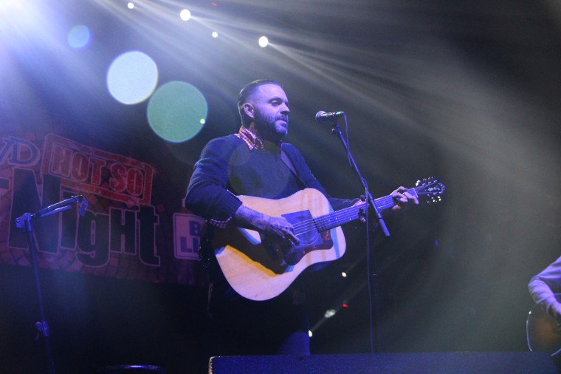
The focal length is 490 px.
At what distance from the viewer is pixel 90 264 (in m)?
4.52

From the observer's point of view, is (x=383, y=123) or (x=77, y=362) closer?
(x=77, y=362)

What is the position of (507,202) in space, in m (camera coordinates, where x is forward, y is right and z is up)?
(4.91, 2.30, -0.16)

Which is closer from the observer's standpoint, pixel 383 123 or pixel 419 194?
pixel 419 194

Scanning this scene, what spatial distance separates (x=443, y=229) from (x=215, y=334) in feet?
10.8

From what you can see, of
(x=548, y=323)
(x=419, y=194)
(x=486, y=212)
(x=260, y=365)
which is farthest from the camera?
(x=486, y=212)

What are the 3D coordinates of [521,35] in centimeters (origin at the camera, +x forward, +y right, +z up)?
(467, 232, 146)

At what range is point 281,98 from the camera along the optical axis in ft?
10.1

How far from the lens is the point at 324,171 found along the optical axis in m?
5.34

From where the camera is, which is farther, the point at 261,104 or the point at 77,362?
the point at 77,362

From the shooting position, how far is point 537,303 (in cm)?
426

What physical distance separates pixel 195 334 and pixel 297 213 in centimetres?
270

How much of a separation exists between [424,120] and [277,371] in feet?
13.5

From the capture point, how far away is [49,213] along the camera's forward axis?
3719mm

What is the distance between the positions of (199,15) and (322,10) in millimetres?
1228

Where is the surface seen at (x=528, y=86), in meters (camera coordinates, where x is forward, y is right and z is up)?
(4.86, 2.49, 1.01)

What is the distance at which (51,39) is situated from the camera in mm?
4641

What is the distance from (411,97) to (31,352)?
171 inches

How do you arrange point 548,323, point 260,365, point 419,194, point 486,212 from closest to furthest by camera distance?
point 260,365 → point 419,194 → point 548,323 → point 486,212

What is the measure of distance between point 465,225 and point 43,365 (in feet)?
13.5

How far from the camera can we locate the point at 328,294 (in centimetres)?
534

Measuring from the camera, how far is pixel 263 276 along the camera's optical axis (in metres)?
2.54

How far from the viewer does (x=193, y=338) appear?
4.93 m
